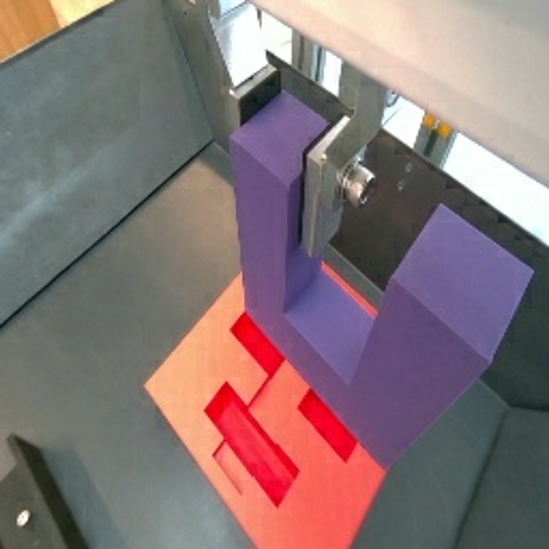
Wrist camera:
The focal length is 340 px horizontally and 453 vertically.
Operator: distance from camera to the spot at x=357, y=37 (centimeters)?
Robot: Somewhere near 7.2 cm.
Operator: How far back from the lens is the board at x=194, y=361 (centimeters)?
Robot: I'd say 37.4 cm.
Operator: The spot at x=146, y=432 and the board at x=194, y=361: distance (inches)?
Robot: Somewhere around 3.6 in.
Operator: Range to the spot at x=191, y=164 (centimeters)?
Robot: Estimated at 57.9 cm.
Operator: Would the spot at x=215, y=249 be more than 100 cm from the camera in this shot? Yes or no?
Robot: No.
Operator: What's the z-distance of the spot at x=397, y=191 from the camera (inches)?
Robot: 16.1 in from the camera.
